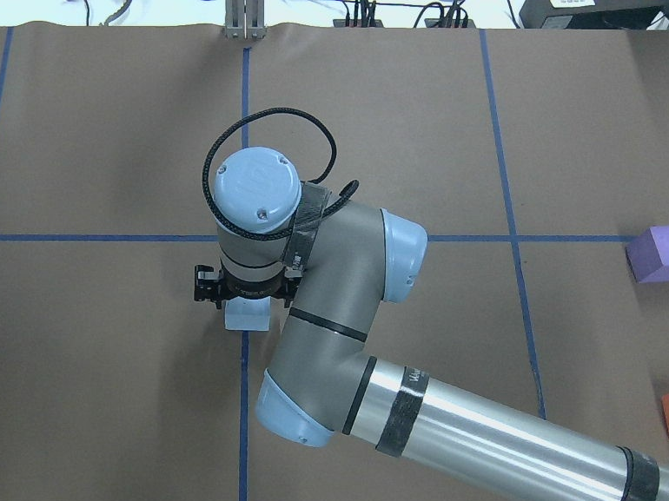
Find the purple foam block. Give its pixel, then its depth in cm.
(663, 253), 83.1 cm
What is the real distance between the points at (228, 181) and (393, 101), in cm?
58.3
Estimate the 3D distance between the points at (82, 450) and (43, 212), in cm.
36.2
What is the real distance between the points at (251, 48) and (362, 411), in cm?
73.7
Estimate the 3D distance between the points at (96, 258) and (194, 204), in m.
0.166
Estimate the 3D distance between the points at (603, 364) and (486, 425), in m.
0.440
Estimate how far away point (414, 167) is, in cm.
94.5
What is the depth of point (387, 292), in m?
0.538
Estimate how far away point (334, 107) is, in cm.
98.4
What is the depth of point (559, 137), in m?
0.971
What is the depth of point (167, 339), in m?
0.846
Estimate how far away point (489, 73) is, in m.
1.016
